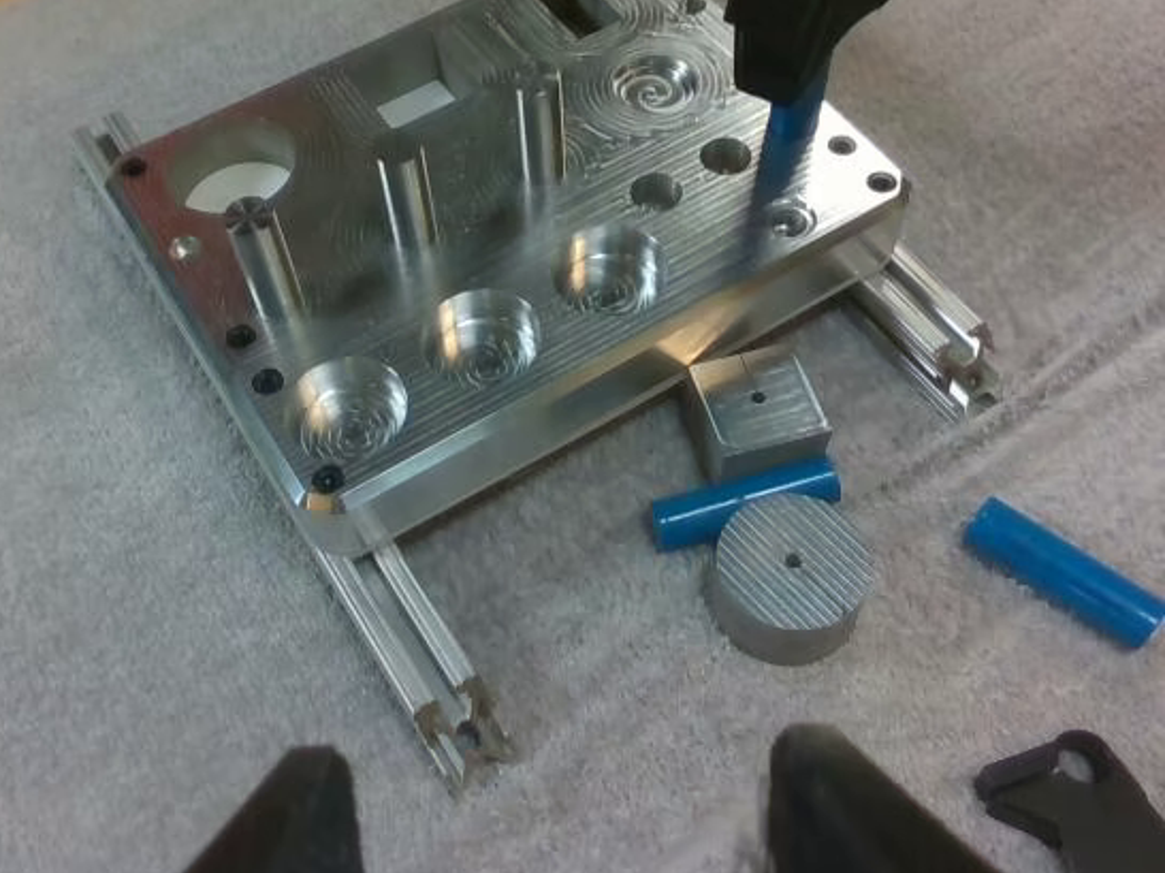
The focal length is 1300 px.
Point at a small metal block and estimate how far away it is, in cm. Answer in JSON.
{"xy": [754, 417], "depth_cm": 45.0}
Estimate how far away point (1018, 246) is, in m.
0.518
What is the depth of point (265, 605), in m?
0.456
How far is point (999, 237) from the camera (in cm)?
52.1
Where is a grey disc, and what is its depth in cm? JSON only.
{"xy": [792, 577], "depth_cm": 41.8}
